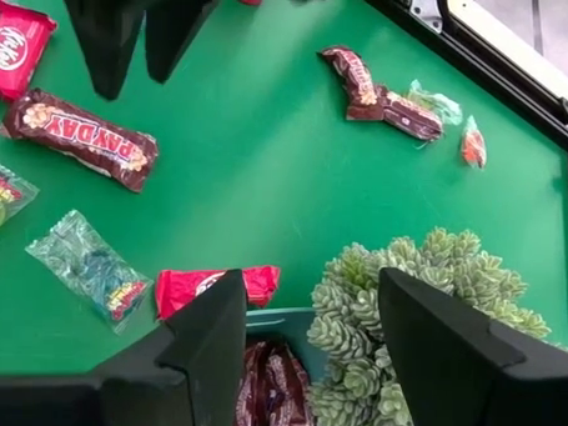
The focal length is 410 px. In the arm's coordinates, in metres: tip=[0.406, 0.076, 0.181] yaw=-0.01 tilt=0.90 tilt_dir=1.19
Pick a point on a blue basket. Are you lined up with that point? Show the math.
Blue basket: at (279, 374)
Where the gripper would land, going straight down: (169, 365)
Gap right in the picture ≈ 0.066 m
Gap up in the picture ≈ -0.003 m
Picture right, in the arm's axes = (cos(yaw), sin(yaw)) = (cos(-0.01), sin(-0.01)) = (1.000, -0.010)
Picture up, in the arm's axes = (-sin(yaw), cos(yaw)) = (0.010, 1.000)
Move = gap right × picture right + gap up × picture up = 0.066 × (1.000, -0.010) + (-0.003) × (0.010, 1.000) = (0.066, -0.004) m
New position = tip + move = (0.406, 0.076) + (0.066, -0.004) = (0.472, 0.072) m
Length of the move = √(0.066² + (-0.004)²) = 0.066 m
Lined up (within 0.02 m)? 0.066 ≥ 0.02, so no
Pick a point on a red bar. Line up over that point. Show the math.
Red bar: at (5, 49)
Where the gripper would land, going straight down: (169, 365)
Gap right in the picture ≈ -0.139 m
Gap up in the picture ≈ 0.193 m
Picture right, in the arm's axes = (cos(yaw), sin(yaw)) = (cos(-0.01), sin(-0.01)) = (1.000, -0.010)
Picture up, in the arm's axes = (-sin(yaw), cos(yaw)) = (0.010, 1.000)
Move = gap right × picture right + gap up × picture up = -0.139 × (1.000, -0.010) + 0.193 × (0.010, 1.000) = (-0.137, 0.194) m
New position = tip + move = (0.406, 0.076) + (-0.137, 0.194) = (0.269, 0.270) m
Length of the move = √((-0.137)² + 0.194²) = 0.237 m
Already lined up (within 0.02 m)? 0.237 ≥ 0.02, so no
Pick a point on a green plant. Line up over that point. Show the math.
Green plant: at (353, 302)
Where the gripper would land, going straight down: (169, 365)
Gap right in the picture ≈ 0.076 m
Gap up in the picture ≈ 0.027 m
Picture right, in the arm's axes = (cos(yaw), sin(yaw)) = (cos(-0.01), sin(-0.01)) = (1.000, -0.010)
Picture up, in the arm's axes = (-sin(yaw), cos(yaw)) = (0.010, 1.000)
Move = gap right × picture right + gap up × picture up = 0.076 × (1.000, -0.010) + 0.027 × (0.010, 1.000) = (0.076, 0.026) m
New position = tip + move = (0.406, 0.076) + (0.076, 0.026) = (0.482, 0.102) m
Length of the move = √(0.076² + 0.026²) = 0.080 m
Already lined up (within 0.02 m)? 0.080 ≥ 0.02, so no
